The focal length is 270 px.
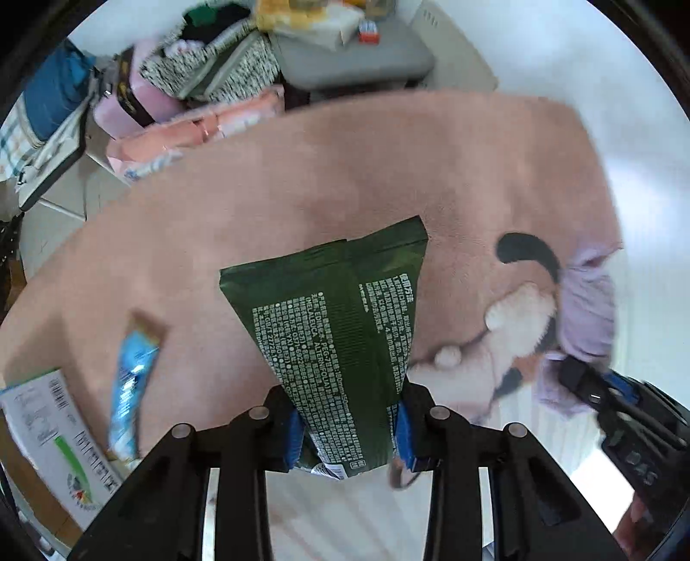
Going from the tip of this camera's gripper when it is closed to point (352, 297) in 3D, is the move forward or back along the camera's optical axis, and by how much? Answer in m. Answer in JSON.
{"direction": "back", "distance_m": 0.036}

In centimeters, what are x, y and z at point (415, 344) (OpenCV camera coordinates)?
(5.4, 4.1, 20.1)

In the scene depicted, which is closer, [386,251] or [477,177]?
[386,251]

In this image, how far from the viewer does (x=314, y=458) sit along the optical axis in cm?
9.8

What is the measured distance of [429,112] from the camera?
0.195 metres

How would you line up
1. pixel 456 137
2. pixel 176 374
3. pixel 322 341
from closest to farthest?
1. pixel 322 341
2. pixel 176 374
3. pixel 456 137

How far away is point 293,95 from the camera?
1.689ft

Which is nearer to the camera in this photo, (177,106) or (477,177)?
(477,177)

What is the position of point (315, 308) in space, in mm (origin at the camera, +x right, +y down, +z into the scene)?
(-11, 6, 93)

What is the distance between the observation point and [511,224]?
21.1 centimetres

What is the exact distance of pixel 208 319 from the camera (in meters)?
0.177

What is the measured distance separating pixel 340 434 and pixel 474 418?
0.627 ft

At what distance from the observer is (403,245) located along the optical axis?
0.102 metres

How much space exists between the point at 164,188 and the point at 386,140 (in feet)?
0.614

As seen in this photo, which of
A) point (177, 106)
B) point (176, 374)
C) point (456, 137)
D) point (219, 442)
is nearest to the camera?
point (219, 442)

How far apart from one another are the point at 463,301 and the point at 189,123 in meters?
0.727

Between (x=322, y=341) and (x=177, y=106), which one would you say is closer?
(x=322, y=341)

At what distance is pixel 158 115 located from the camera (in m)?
0.464

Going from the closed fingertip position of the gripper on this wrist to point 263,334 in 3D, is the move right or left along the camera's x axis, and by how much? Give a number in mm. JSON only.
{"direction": "left", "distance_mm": 30}

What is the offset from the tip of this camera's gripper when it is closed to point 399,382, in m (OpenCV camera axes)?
(0.020, -0.001, -0.038)

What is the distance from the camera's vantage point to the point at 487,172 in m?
0.205

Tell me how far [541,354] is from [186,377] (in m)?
0.346

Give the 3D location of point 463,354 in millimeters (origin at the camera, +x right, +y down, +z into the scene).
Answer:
(101, 54, 208)

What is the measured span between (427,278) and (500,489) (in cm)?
16.4

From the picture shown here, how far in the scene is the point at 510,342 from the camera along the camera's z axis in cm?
21.6

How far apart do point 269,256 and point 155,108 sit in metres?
0.707

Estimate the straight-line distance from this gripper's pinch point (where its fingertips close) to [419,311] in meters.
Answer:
0.091
